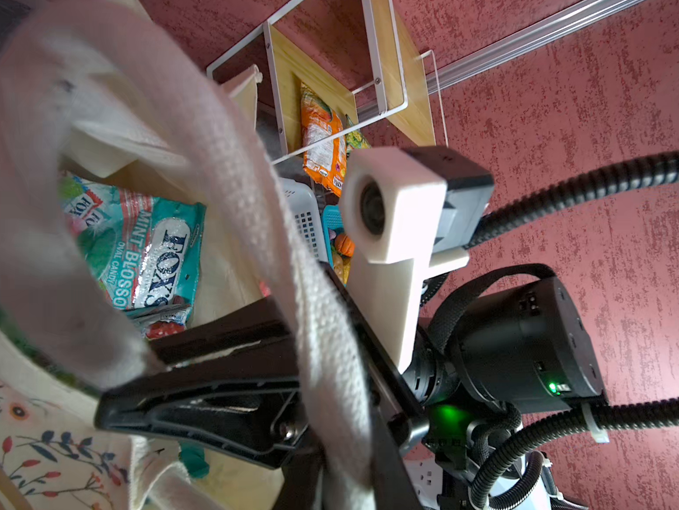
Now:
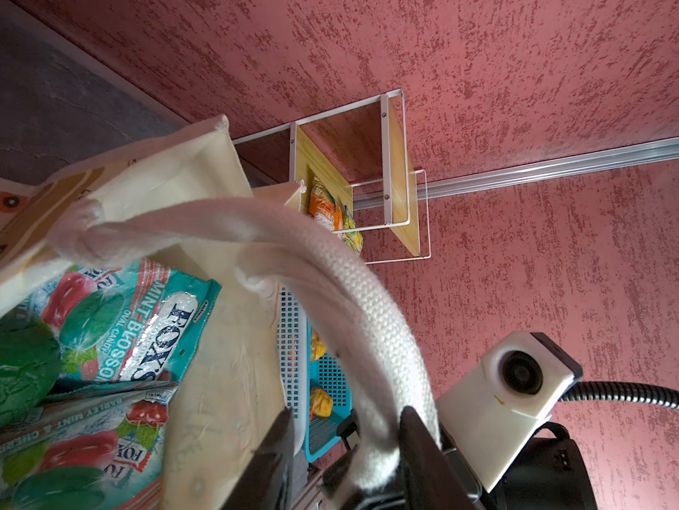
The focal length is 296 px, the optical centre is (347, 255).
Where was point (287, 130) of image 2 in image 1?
[261, 35]
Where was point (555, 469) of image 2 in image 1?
moved
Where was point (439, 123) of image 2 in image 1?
out of view
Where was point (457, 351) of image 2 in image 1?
[490, 251]
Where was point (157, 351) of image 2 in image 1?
[161, 277]
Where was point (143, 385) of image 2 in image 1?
[158, 309]
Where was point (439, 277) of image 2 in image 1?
hidden
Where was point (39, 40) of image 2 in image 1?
out of view
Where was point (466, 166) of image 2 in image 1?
[483, 33]
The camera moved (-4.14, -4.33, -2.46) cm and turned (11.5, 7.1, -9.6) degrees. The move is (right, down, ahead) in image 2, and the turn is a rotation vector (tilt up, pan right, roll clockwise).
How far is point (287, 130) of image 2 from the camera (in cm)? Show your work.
Match in image 1: (261, 35)
Lens distortion: small, but non-square pixels can throw off triangulation
Estimated depth: about 56.2 cm
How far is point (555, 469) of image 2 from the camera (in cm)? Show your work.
Match in image 1: it moved, so can't triangulate
Estimated depth: about 20.1 cm
